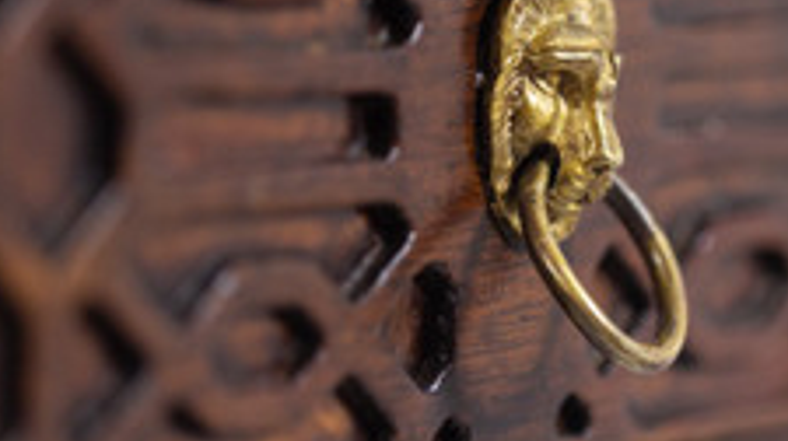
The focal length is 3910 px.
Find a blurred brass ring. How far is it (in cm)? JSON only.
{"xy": [583, 299], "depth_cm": 50.2}
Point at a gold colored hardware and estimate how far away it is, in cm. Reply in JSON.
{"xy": [569, 159], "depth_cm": 50.8}
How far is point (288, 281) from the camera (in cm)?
49.1
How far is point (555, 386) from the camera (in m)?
0.526
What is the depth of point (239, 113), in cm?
48.4
